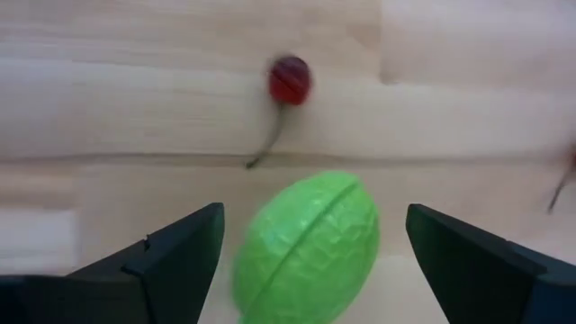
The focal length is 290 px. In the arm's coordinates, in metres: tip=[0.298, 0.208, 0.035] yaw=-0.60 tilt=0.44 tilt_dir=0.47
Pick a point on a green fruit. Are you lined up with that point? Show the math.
Green fruit: pixel (309, 250)
Where the gripper would land: (317, 215)
Gap right in the picture ≈ -0.004 m
Gap up in the picture ≈ -0.011 m
Picture right, in the arm's axes = (cos(yaw), sin(yaw)) = (cos(-0.60), sin(-0.60)) = (0.825, -0.565)
Picture up, in the arm's axes = (-sin(yaw), cos(yaw)) = (0.565, 0.825)
Move = gap right × picture right + gap up × picture up = -0.004 × (0.825, -0.565) + (-0.011) × (0.565, 0.825) = (-0.010, -0.007) m
Goal = tip + move = (0.298, 0.208) + (-0.010, -0.007) = (0.288, 0.201) m
Distance to move = √((-0.010)² + (-0.007)²) = 0.012 m
Lined up (within 0.02 m)? 0.012 < 0.02, so yes
